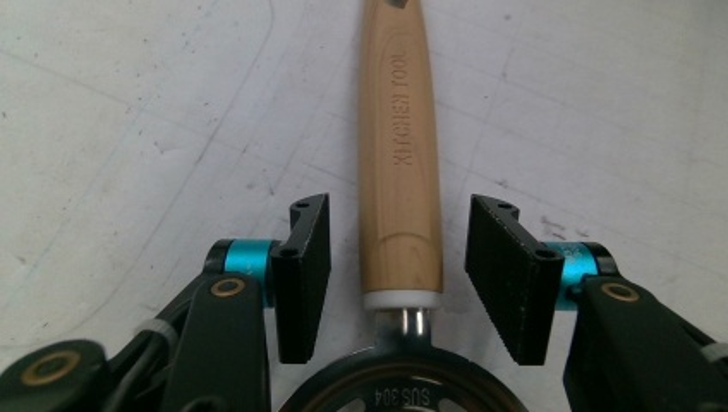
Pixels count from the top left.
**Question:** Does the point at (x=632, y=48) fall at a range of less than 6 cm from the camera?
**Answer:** No

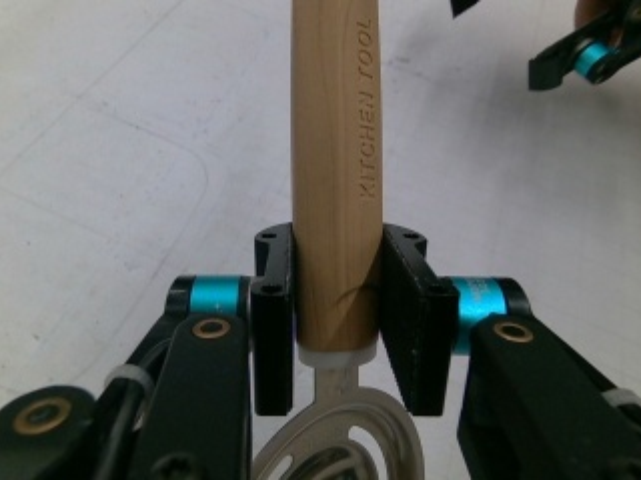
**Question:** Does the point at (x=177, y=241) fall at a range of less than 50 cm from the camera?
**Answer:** Yes

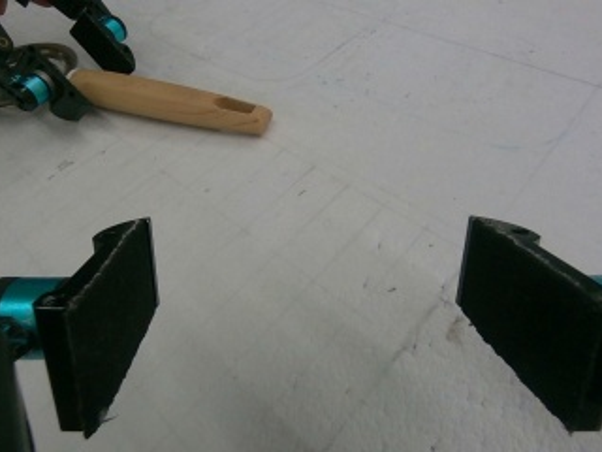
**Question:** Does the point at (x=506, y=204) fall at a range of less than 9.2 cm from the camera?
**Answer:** No

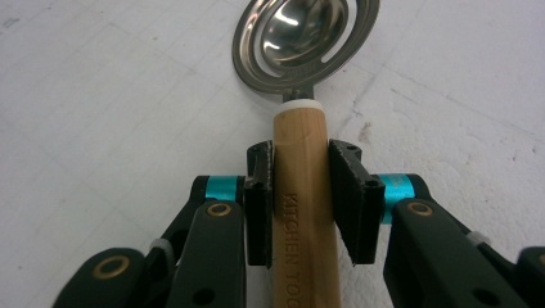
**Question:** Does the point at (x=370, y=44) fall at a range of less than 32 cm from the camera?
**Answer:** Yes

